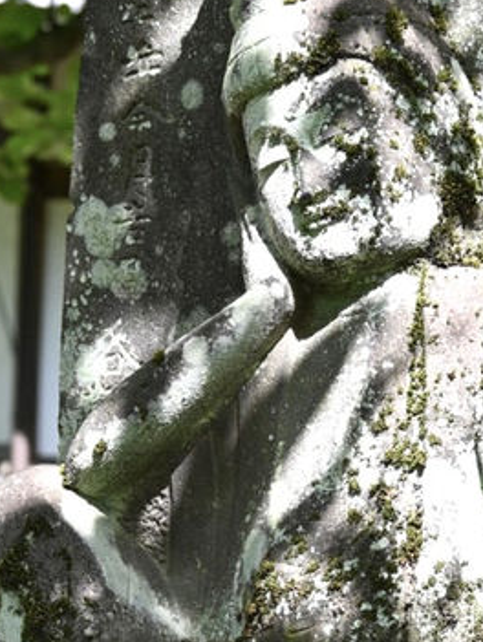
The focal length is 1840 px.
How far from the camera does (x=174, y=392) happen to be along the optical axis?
2.67 m

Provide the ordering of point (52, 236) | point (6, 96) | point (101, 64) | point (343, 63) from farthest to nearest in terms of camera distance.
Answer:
point (52, 236) > point (6, 96) > point (101, 64) > point (343, 63)

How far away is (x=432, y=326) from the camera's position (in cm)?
266

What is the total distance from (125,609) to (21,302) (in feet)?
27.7

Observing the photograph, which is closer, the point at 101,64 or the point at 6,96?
the point at 101,64

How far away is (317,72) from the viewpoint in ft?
8.69

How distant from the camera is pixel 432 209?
269 centimetres

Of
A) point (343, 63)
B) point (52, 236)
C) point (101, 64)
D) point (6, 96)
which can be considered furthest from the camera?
point (52, 236)

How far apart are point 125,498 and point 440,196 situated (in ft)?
2.11

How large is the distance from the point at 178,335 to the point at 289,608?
54 cm

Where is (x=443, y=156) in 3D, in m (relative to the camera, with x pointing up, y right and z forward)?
(0.24, 0.29, 2.72)

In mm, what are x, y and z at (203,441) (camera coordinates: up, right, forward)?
(-190, -59, 2897)

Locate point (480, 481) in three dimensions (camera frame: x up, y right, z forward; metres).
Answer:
(-0.22, 0.33, 2.56)

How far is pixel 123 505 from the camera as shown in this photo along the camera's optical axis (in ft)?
9.08

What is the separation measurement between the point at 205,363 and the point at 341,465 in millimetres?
244

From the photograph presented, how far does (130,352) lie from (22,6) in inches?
157

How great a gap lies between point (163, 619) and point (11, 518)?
0.27 m

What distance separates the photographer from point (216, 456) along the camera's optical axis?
114 inches

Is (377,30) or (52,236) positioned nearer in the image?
(377,30)

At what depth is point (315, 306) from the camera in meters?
2.75

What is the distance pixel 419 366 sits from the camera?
264 centimetres

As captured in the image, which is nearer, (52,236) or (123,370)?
(123,370)

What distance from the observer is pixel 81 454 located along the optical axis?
2.73 metres
